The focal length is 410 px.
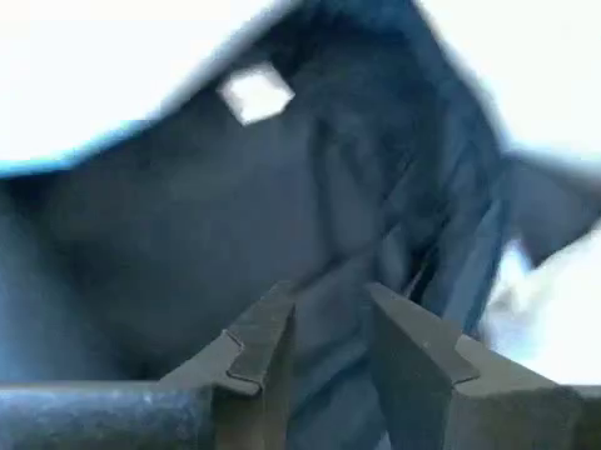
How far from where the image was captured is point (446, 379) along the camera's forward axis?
62mm

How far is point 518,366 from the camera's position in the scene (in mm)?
63

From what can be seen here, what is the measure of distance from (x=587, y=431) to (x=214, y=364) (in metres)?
0.046

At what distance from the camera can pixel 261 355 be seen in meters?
0.064

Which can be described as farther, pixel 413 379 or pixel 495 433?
pixel 413 379

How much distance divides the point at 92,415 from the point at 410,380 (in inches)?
2.26

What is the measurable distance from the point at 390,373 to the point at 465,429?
0.028 metres

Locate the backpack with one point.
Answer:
(192, 213)

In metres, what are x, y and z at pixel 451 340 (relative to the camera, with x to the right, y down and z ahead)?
(0.027, 0.020, 0.071)

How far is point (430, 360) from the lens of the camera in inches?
2.61

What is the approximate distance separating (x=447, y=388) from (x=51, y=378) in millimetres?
178

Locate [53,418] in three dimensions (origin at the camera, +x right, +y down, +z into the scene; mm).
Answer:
(-21, 16, 33)

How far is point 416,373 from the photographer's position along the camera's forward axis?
0.072 metres

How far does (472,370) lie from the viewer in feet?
0.201

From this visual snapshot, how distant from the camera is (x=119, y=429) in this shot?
34mm

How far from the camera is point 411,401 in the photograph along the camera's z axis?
0.074 meters
